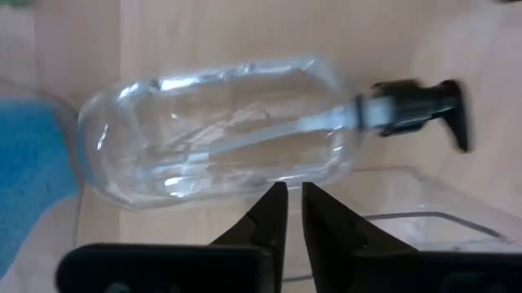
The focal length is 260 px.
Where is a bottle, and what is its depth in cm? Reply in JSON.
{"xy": [205, 134], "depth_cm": 18.7}
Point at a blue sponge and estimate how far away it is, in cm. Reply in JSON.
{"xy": [37, 175], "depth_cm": 16.0}
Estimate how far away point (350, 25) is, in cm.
17.5
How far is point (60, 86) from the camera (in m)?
0.172
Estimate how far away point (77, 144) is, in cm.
18.4
